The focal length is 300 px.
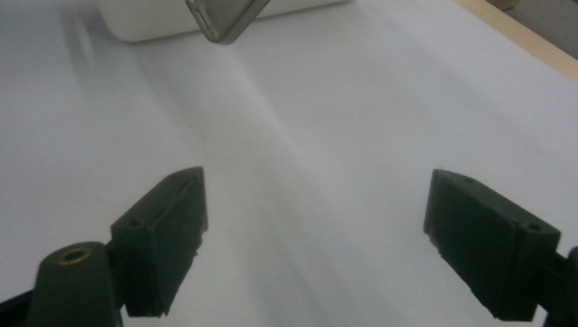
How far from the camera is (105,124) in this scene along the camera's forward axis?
0.210 meters

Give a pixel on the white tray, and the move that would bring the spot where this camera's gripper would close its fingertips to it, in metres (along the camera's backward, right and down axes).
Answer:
(150, 22), offset (-0.130, -0.122, -0.123)

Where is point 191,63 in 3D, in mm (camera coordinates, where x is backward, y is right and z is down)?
(-251, -82, -85)

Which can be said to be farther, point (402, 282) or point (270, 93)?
point (270, 93)

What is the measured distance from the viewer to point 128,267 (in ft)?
0.211

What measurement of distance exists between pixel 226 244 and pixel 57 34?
239mm

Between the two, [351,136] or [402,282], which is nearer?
[402,282]

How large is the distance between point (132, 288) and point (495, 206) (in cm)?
8.8

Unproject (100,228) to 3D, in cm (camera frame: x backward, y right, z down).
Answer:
(-17.1, -11.0, 3.8)

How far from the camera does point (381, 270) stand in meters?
0.174

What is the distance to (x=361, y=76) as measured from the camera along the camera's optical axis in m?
0.264

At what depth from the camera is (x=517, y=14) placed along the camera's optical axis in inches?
67.93

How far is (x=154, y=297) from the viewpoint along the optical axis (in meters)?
0.066

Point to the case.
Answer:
(225, 18)

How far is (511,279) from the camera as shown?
0.067 metres

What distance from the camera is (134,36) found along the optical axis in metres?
0.245

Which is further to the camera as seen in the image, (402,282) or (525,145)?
(525,145)

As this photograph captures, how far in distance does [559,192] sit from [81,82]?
36.8cm

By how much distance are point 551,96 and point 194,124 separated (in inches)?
12.58
